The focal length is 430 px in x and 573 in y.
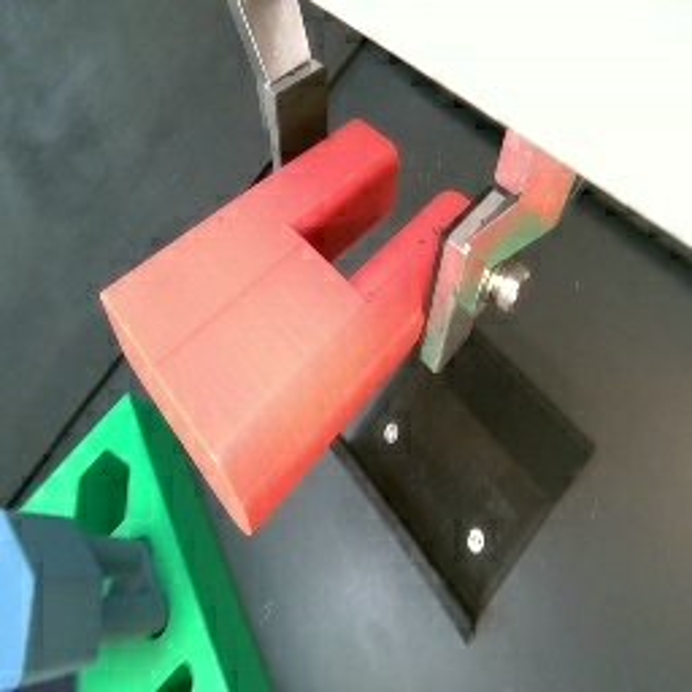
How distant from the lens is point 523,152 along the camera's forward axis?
102 millimetres

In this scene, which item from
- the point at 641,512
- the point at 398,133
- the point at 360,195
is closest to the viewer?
the point at 360,195

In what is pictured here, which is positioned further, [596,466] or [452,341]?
[596,466]

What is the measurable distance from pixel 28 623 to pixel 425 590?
216mm

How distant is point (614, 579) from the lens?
247mm

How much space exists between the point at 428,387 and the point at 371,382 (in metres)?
0.186

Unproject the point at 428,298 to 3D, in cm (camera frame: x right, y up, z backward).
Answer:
(2.9, 1.2, -13.4)

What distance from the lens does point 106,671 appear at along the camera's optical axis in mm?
276

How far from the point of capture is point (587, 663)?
0.790ft

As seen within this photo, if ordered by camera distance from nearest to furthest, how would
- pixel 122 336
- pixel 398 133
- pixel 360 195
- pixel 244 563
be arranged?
pixel 122 336 → pixel 360 195 → pixel 244 563 → pixel 398 133

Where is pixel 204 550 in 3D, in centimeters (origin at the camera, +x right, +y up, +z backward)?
(-9.8, -11.0, -30.8)

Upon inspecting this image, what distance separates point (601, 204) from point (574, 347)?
0.280ft

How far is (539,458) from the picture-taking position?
26.0 cm

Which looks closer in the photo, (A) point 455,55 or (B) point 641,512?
(A) point 455,55

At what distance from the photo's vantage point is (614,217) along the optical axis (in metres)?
0.302

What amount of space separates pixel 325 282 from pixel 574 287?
0.793 ft

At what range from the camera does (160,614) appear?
26.8 centimetres

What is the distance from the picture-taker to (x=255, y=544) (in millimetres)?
320

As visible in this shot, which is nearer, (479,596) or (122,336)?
(122,336)

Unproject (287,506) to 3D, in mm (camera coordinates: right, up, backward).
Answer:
(-38, -90, -320)

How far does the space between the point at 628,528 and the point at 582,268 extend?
0.435 feet

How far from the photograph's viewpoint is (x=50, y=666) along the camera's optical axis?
19.0 cm

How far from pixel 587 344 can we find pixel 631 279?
46 mm
